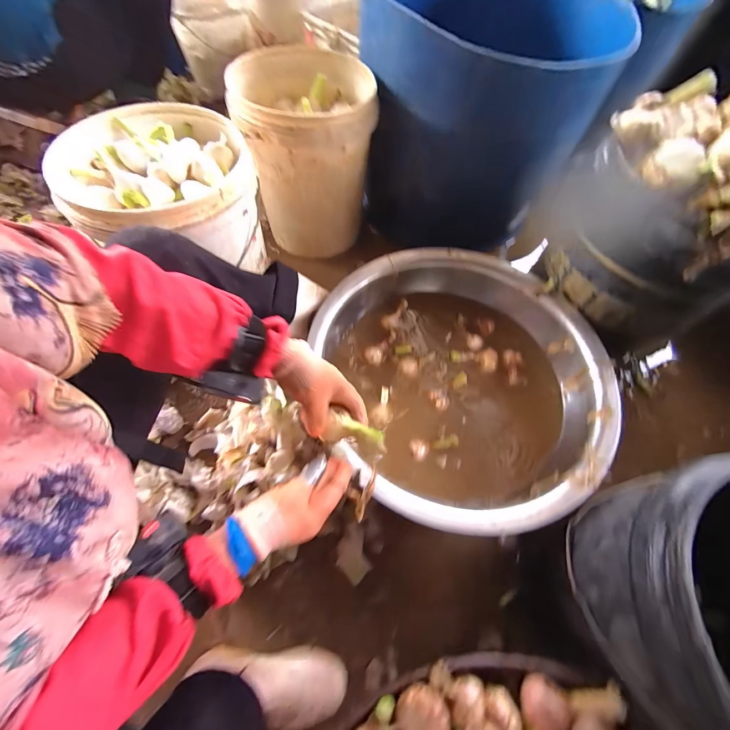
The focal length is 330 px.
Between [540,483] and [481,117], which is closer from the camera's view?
[540,483]

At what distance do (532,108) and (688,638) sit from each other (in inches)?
33.11

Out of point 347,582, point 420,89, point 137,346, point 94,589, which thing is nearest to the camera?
point 94,589

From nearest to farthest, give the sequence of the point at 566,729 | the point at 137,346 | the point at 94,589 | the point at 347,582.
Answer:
the point at 94,589 → the point at 137,346 → the point at 566,729 → the point at 347,582

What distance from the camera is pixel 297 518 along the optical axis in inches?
14.44

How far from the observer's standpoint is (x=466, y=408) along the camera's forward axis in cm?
66.5

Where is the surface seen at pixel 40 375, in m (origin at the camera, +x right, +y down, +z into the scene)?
(-0.211, 0.007, 0.212)

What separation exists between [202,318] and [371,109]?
24.71 inches

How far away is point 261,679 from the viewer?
454mm

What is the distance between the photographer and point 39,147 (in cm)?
115.5

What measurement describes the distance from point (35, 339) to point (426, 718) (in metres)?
0.501

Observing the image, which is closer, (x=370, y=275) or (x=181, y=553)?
(x=181, y=553)

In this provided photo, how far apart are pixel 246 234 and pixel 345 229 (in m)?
0.327

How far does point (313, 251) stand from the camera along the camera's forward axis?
0.913 meters

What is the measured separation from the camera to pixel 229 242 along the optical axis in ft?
1.986

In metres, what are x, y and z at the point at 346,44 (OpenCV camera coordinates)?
(-0.060, -1.042, 1.058)

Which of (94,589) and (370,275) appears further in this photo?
(370,275)

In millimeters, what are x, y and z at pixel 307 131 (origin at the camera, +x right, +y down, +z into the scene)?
(-114, -458, 638)

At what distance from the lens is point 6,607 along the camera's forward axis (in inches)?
7.58

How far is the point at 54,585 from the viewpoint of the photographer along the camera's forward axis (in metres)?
0.227

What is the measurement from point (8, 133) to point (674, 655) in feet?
6.595

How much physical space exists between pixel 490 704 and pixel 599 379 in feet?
1.732

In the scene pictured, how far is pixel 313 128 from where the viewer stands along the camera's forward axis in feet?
2.091
